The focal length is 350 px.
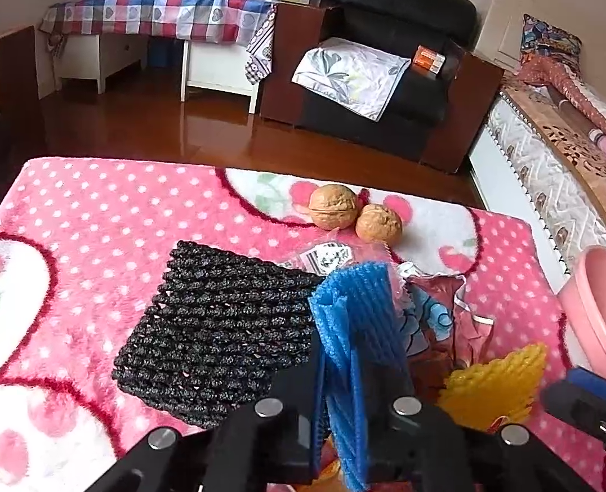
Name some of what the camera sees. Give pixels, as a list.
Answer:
- blue foam net (352, 322)
- black foam net (222, 327)

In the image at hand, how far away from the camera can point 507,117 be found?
1.07 m

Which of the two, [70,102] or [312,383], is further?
[70,102]

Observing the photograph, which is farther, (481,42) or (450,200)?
(481,42)

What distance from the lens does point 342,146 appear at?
144.5 cm

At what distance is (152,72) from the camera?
5.833ft

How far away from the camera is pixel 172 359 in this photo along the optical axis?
0.14 meters

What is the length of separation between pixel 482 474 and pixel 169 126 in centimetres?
155.3

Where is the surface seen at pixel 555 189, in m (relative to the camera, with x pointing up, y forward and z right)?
(0.156, 0.740, 0.668)

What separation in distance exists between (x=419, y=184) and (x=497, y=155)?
0.34 meters

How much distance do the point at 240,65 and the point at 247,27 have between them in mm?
189

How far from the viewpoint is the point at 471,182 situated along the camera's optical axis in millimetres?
1436

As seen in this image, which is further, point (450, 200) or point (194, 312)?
point (450, 200)

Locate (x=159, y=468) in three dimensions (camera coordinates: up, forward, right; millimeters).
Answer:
(-45, 57, -31)

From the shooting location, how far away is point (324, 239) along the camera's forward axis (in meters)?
0.27

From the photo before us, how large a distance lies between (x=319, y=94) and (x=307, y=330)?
4.435 ft

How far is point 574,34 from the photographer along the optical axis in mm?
1214

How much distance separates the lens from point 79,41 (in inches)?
51.34
